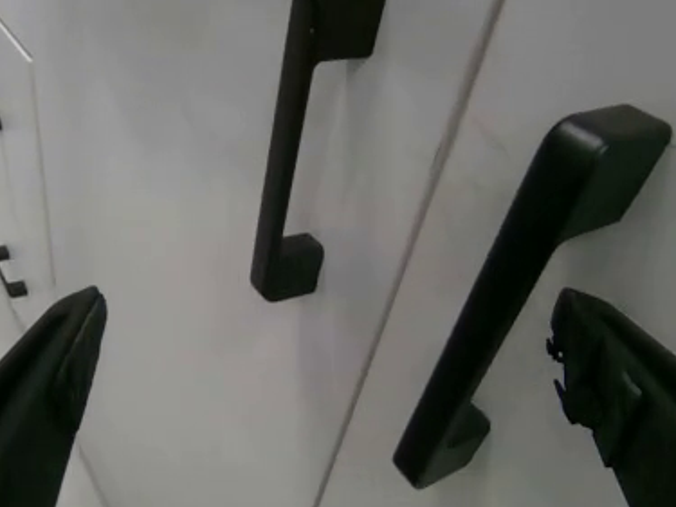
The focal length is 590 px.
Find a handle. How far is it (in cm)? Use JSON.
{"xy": [602, 148], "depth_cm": 8.3}
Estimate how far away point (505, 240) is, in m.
0.10
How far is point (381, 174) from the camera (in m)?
0.15
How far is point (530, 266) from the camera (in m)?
0.10
